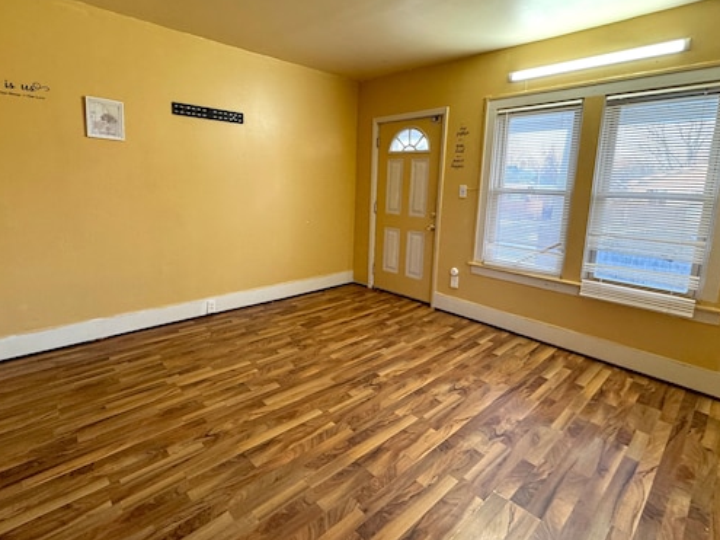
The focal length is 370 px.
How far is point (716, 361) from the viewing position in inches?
105

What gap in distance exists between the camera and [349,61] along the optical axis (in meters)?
3.82

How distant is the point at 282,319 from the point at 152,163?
1869mm

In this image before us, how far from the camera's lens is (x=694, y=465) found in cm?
203

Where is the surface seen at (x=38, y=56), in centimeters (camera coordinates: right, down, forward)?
(-230, -153, 250)

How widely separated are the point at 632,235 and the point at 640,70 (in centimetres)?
121

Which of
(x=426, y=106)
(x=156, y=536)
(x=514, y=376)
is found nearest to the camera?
(x=156, y=536)

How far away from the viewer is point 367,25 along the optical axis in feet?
9.40

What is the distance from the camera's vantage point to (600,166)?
294 cm

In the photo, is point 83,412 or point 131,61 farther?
point 131,61

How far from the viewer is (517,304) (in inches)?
142

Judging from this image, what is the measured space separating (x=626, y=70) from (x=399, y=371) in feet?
9.27

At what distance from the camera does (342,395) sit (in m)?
2.52

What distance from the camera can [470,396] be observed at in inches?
101

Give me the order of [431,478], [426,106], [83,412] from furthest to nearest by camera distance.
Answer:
[426,106] > [83,412] > [431,478]

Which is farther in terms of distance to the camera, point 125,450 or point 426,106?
point 426,106

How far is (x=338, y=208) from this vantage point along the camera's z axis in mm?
4813

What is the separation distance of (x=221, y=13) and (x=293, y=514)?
10.7ft

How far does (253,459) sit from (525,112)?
341 centimetres

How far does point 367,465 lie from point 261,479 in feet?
1.68

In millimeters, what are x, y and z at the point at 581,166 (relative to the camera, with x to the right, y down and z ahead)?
(1813, -864, 3037)

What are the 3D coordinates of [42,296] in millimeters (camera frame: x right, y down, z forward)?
(-2436, 188, 2826)

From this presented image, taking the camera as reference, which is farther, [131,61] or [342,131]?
[342,131]
